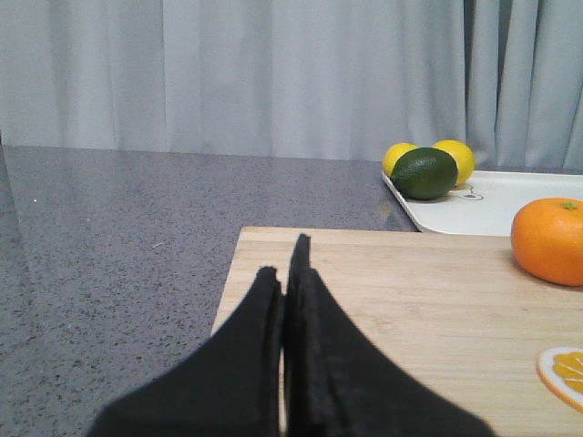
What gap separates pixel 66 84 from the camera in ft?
2.458

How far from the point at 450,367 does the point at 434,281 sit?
99 millimetres

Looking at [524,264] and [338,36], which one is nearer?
[524,264]

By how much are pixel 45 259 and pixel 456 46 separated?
65.1 centimetres

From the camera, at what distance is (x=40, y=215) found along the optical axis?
1.577ft

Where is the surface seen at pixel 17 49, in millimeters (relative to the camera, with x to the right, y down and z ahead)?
(-444, -241, 728)

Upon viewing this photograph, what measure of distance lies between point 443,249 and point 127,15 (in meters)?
0.605

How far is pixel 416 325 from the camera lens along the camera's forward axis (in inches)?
10.98

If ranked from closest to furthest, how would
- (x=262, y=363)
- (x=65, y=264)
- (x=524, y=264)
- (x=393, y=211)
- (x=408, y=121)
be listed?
1. (x=262, y=363)
2. (x=524, y=264)
3. (x=65, y=264)
4. (x=393, y=211)
5. (x=408, y=121)

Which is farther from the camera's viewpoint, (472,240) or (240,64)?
(240,64)

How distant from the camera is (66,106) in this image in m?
0.763

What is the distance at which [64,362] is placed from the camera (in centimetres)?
25.9

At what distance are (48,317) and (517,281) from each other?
33.7 centimetres

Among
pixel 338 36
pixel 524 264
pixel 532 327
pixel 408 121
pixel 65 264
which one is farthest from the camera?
pixel 408 121

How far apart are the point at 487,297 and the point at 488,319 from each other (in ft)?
0.101

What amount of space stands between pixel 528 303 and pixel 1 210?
516 mm

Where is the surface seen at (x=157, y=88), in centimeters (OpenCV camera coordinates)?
(-22.6, -18.3, 75.0)

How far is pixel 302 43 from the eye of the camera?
0.730 meters

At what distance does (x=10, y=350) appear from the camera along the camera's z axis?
26.7 cm

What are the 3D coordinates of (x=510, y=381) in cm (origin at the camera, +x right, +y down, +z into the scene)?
(11.4, 9.5, 23.4)

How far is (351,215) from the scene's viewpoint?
0.517 metres

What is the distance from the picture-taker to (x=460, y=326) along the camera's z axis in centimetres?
28.0

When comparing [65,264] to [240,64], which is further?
[240,64]
